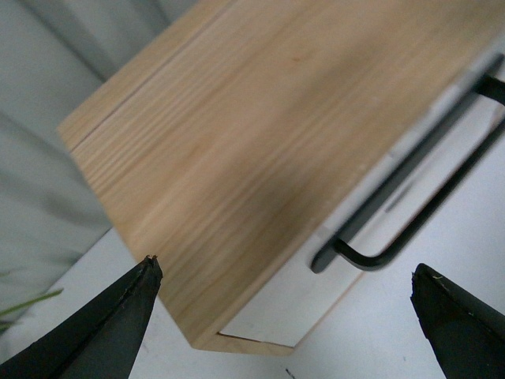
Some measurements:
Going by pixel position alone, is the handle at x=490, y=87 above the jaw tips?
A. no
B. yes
B
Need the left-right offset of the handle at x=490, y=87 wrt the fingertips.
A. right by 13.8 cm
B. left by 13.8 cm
A
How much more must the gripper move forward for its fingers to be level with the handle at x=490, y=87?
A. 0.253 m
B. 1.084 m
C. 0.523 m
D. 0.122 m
D
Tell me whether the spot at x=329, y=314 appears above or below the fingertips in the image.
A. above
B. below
B
